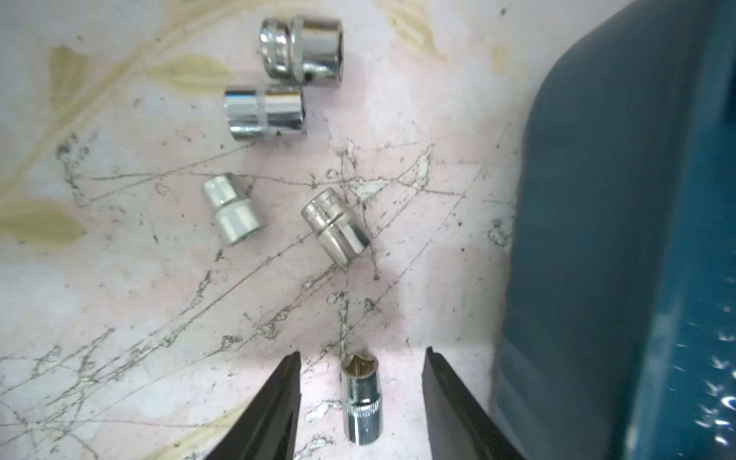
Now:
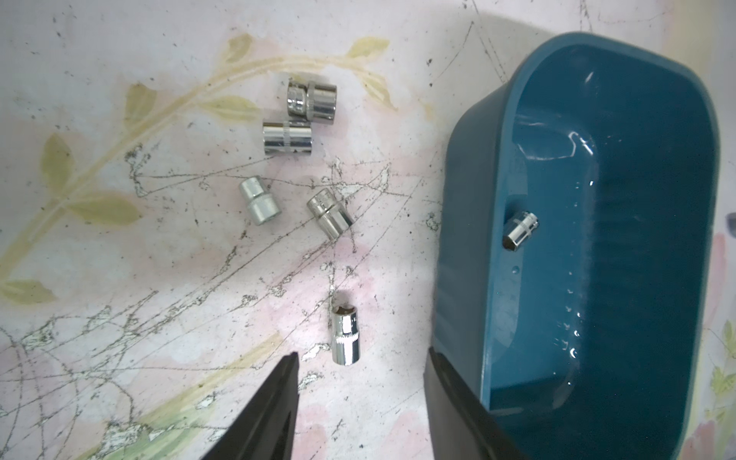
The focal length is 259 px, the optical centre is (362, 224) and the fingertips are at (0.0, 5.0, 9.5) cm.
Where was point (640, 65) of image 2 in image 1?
out of view
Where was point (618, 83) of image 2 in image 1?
out of view
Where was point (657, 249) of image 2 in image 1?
out of view
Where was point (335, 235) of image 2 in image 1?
[342, 259]
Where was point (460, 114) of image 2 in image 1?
[554, 57]
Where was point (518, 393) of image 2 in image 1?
out of view
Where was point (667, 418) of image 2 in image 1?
out of view
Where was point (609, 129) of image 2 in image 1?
out of view
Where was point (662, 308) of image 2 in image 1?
out of view
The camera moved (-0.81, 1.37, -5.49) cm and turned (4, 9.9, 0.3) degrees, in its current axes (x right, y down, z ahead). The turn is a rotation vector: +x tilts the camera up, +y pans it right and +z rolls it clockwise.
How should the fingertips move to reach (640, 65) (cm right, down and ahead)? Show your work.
Same point in image 1: out of view, so can't triangulate
Depth ≈ 14.0 cm
Right of the camera ≈ 15.1 cm
Down from the camera ≈ -8.0 cm
From the fingertips = (right, down, depth) - fingertips = (15.1, -8.0, 14.0) - (0.0, 5.0, 9.5) = (15.1, -13.0, 4.5) cm
Would closing now pinch that exact spot? no
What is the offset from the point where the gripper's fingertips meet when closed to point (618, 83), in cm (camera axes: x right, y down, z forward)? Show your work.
Same point in image 1: out of view, so can't triangulate
Depth ≈ 15.6 cm
Right of the camera ≈ 15.5 cm
Down from the camera ≈ -8.0 cm
From the fingertips = (right, down, depth) - fingertips = (15.5, -8.0, 15.6) - (0.0, 5.0, 9.5) = (15.5, -13.0, 6.1) cm
Would closing now pinch that exact spot? no
